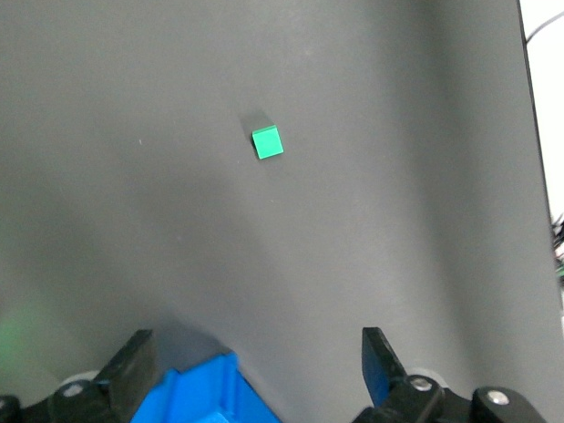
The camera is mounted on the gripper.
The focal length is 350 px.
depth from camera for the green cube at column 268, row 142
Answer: That's 49.3 cm.
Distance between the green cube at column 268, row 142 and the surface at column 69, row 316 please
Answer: ~46.2 cm
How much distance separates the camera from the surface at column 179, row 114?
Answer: Estimated at 50.2 cm.
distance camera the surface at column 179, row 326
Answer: The depth is 63.0 cm.
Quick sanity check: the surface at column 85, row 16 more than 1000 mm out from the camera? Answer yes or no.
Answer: No.
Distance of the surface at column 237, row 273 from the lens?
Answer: That's 60.1 cm.
